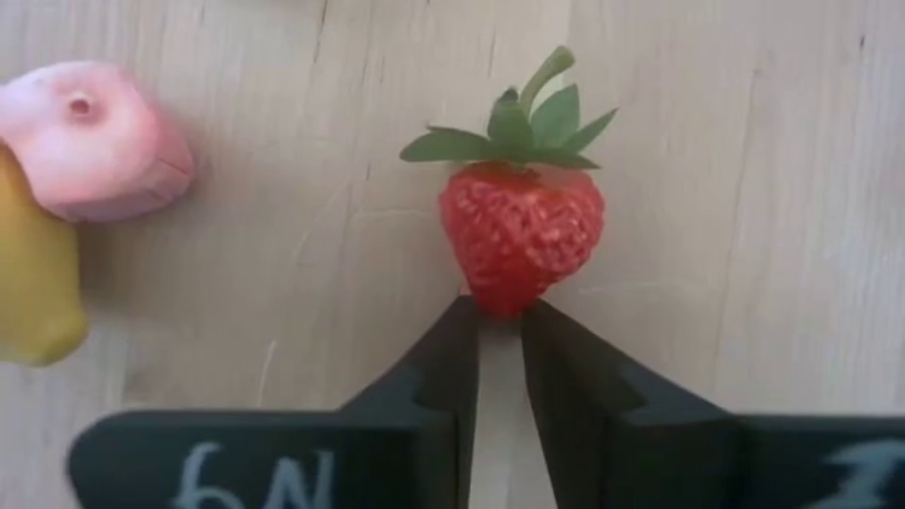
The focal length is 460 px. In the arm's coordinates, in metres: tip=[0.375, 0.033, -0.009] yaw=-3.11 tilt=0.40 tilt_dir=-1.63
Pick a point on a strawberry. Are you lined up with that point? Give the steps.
Strawberry: at (522, 231)
Where the gripper would land: (494, 329)
Offset right in the image ≈ 0.002 m
Offset up in the image ≈ 0.021 m
Image right, in the arm's axes = (cos(yaw), sin(yaw)) = (cos(-3.11), sin(-3.11)) = (-1.000, -0.032)
Image up, in the arm's axes = (-sin(yaw), cos(yaw)) = (0.032, -1.000)
Move = offset right × image right + offset up × image up = 0.002 × (-1.000, -0.032) + 0.021 × (0.032, -1.000) = (-0.001, -0.021) m
New position = tip + move = (0.375, 0.033) + (-0.001, -0.021) = (0.374, 0.012) m
Length of the move = √((-0.001)² + (-0.021)²) = 0.021 m
Lined up (within 0.02 m)? 0.021 ≥ 0.02, so no
